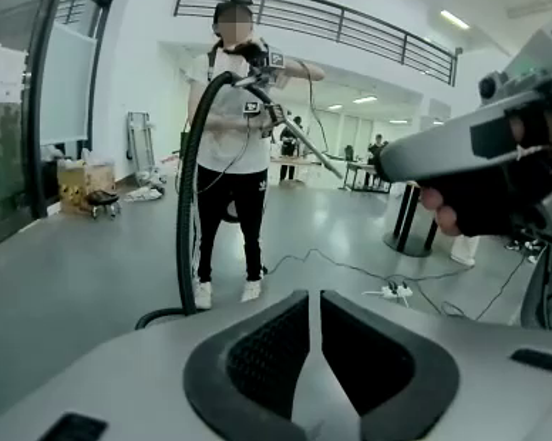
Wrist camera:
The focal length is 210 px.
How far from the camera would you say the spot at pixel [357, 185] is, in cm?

470.5 cm.

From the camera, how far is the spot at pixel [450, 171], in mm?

82 mm.

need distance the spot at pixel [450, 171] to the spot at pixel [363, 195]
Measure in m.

4.355 m.

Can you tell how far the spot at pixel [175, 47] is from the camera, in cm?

313.4 cm.

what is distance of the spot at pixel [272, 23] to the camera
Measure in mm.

2937 mm.

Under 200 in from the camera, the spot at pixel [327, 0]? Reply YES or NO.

YES.

